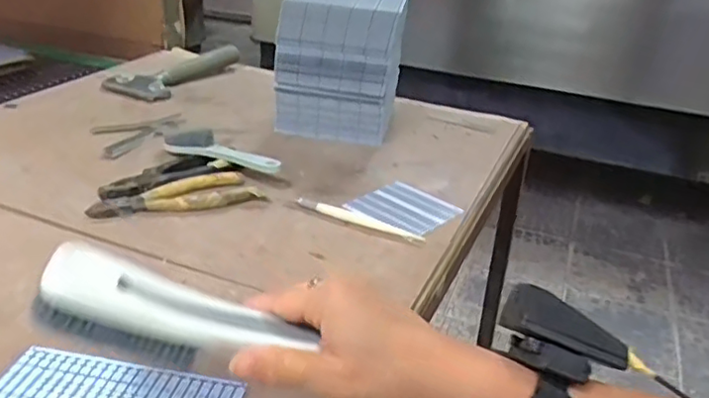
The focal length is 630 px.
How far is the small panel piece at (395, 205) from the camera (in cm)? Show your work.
Edge pixels: (342, 205), (463, 212)
Real size parallel to the image plane: about 12.4 cm
Size in pixels = sqrt((463 - 342)^2 + (212 - 205)^2) = 121 px
Distance from the camera = focal length * real size / size in pixels = 630 * 12.4 / 121 = 64.6 cm
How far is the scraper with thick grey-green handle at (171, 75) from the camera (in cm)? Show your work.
Edge pixels: (103, 88), (239, 52)
Real size parallel to the image plane: about 22.1 cm
Size in pixels = sqrt((239 - 103)^2 + (88 - 52)^2) = 141 px
Distance from the camera = focal length * real size / size in pixels = 630 * 22.1 / 141 = 98.7 cm
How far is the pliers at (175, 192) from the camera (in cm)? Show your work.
Edge pixels: (85, 214), (254, 186)
Real size parallel to the image plane: about 16.9 cm
Size in pixels = sqrt((254 - 85)^2 + (214 - 186)^2) = 171 px
Distance from the camera = focal length * real size / size in pixels = 630 * 16.9 / 171 = 62.3 cm
